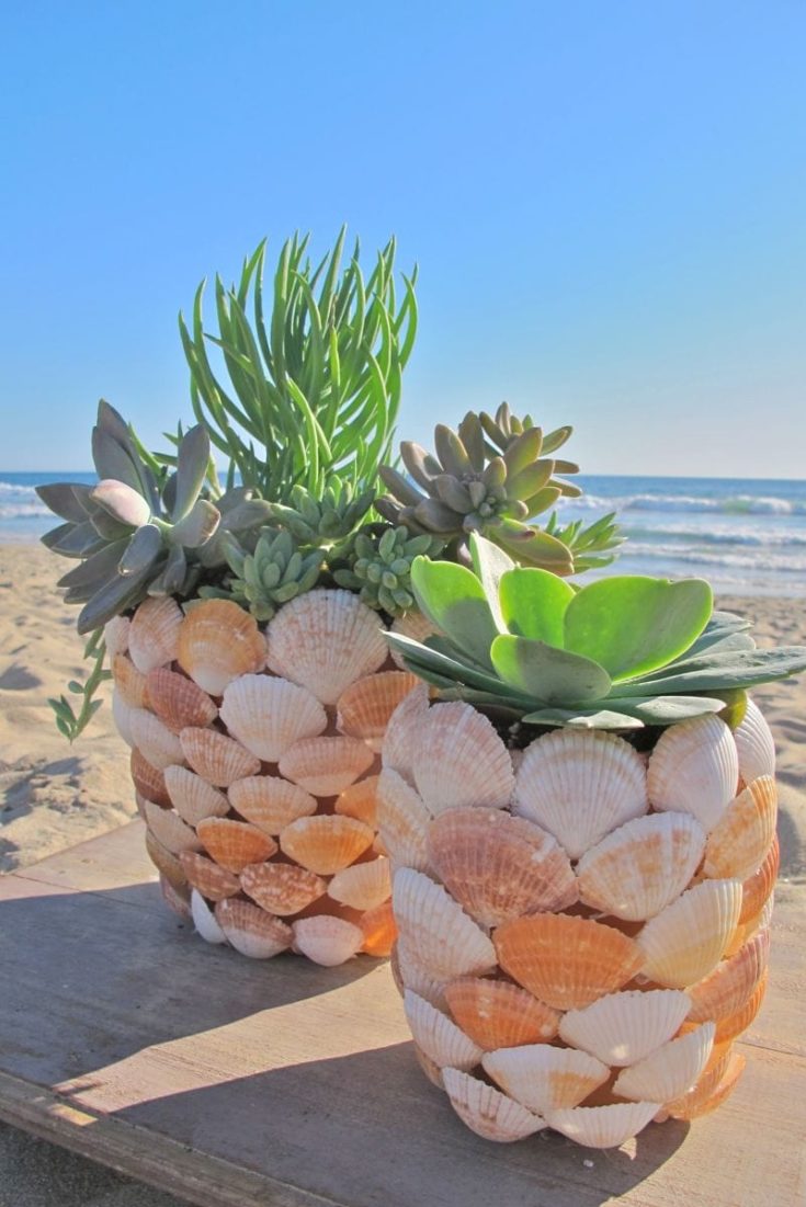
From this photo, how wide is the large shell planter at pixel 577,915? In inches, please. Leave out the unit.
5.7
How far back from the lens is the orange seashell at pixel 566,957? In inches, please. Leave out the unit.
20.3
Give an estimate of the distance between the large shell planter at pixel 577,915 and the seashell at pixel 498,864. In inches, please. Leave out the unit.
1.4
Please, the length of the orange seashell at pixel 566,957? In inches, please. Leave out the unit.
2.1
